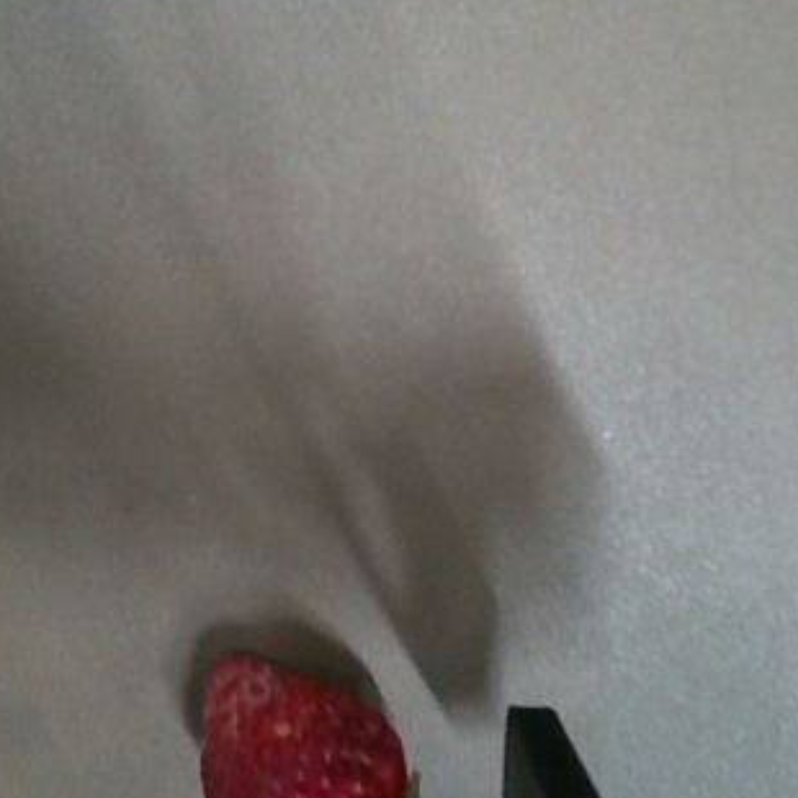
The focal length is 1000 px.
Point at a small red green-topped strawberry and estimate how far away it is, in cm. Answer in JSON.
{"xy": [307, 783], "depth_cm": 14.2}
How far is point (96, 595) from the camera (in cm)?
15.4
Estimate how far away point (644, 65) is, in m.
0.13
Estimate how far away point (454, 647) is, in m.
0.16
